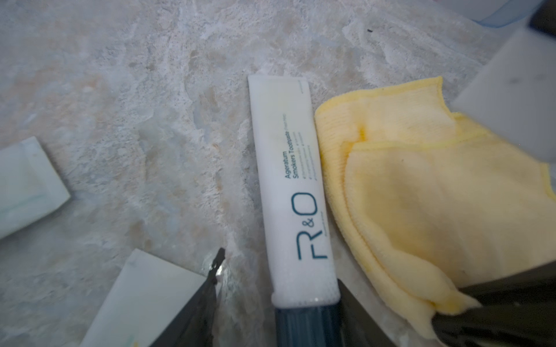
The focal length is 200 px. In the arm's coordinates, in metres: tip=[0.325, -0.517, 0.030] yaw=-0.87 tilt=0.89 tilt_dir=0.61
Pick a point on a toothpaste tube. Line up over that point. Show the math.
Toothpaste tube: pixel (290, 186)
Going straight down, the gripper lands at: (275, 283)
Gap right in the picture ≈ 0.007 m
Gap up in the picture ≈ 0.044 m
Picture right, in the arm's axes = (cos(yaw), sin(yaw)) = (cos(-0.87), sin(-0.87)) = (0.645, -0.764)
Picture up, in the arm's axes = (-sin(yaw), cos(yaw)) = (0.764, 0.645)
Move = gap right · picture right + gap up · picture up = 0.007 · (0.645, -0.764) + 0.044 · (0.764, 0.645) = (0.038, 0.023) m
Target = tip + move = (0.325, -0.517) + (0.038, 0.023) = (0.363, -0.494) m
Length of the move = √(0.038² + 0.023²) = 0.044 m
Lined up to begin with (within 0.02 m)? 0.044 ≥ 0.02, so no
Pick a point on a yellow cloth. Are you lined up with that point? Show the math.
Yellow cloth: pixel (421, 194)
Going straight down, the gripper lands at: (275, 283)
Gap right in the picture ≈ 0.095 m
Gap up in the picture ≈ 0.046 m
Picture right, in the arm's axes = (cos(yaw), sin(yaw)) = (cos(-0.87), sin(-0.87)) = (0.645, -0.764)
Picture up, in the arm's axes = (-sin(yaw), cos(yaw)) = (0.764, 0.645)
Move = gap right · picture right + gap up · picture up = 0.095 · (0.645, -0.764) + 0.046 · (0.764, 0.645) = (0.096, -0.043) m
Target = tip + move = (0.325, -0.517) + (0.096, -0.043) = (0.421, -0.560) m
Length of the move = √(0.096² + (-0.043)²) = 0.105 m
Lined up (within 0.02 m)? 0.105 ≥ 0.02, so no
